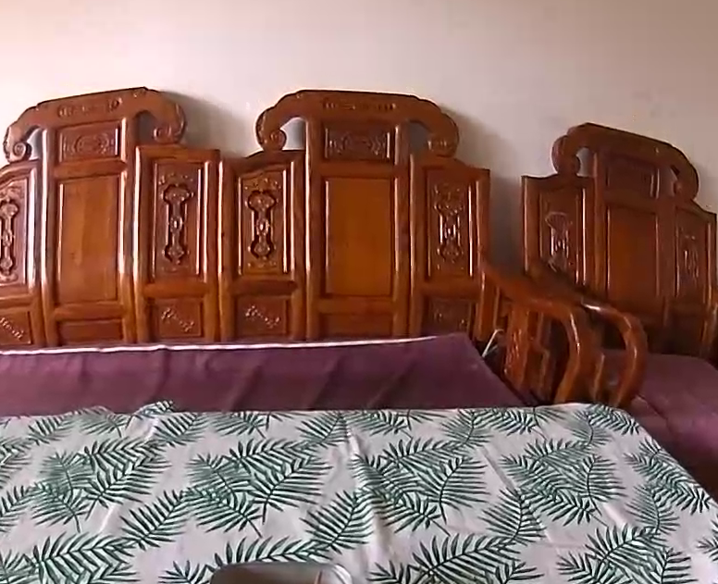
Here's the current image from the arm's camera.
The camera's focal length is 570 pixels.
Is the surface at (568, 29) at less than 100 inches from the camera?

Yes

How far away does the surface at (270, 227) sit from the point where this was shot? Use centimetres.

144.5

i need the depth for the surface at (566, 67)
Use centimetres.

150.8

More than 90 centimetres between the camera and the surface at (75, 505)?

No

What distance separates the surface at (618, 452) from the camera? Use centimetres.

77.5

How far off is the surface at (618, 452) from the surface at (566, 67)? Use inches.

46.6

